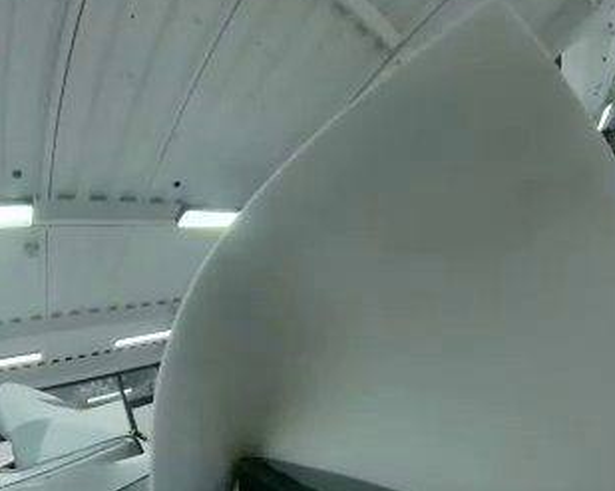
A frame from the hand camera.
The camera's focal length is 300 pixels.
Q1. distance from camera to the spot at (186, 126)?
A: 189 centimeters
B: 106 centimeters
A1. A: 189 centimeters

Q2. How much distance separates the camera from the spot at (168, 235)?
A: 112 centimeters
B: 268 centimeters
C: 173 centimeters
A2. B: 268 centimeters

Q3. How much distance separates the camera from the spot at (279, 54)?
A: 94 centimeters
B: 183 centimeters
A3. B: 183 centimeters

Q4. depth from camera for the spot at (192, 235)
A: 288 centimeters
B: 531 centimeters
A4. A: 288 centimeters

